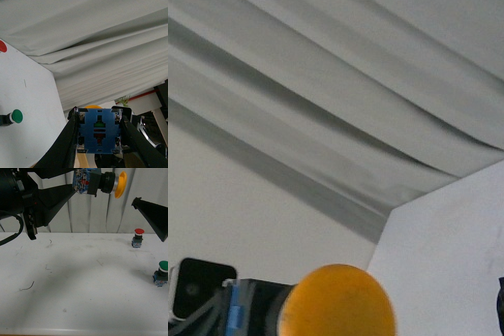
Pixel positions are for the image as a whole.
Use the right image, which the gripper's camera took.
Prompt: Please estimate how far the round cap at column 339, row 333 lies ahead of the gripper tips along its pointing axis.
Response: 8 millimeters

